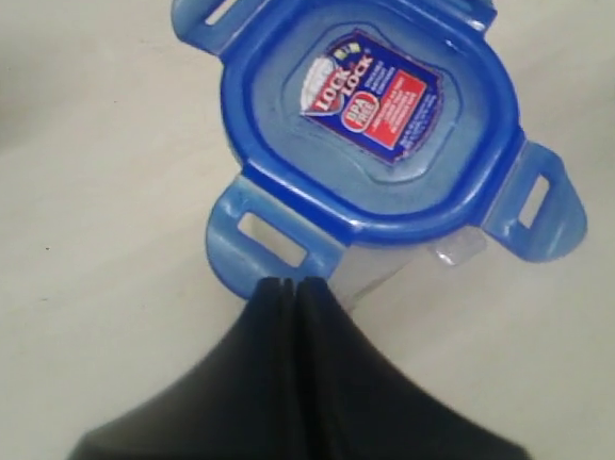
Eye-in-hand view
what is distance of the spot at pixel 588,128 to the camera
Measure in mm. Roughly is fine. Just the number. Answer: 376
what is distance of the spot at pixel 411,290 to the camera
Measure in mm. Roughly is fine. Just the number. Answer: 318
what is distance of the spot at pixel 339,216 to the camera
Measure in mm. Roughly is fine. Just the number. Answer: 138
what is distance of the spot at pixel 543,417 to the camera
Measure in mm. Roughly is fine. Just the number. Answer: 300
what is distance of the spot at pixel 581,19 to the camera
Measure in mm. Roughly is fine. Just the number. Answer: 414
